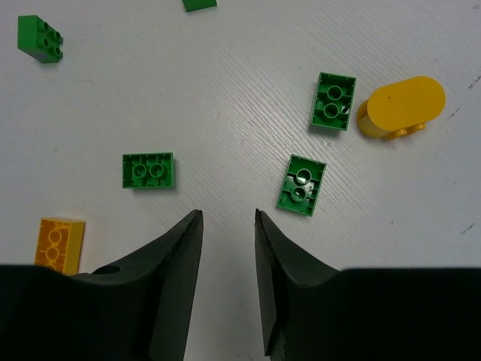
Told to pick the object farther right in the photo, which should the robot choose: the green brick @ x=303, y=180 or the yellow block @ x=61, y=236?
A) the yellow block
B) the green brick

B

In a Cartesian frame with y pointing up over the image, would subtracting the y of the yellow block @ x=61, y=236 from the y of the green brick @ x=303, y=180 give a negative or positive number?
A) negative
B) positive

B

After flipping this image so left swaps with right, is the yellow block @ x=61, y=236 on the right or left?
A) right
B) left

A

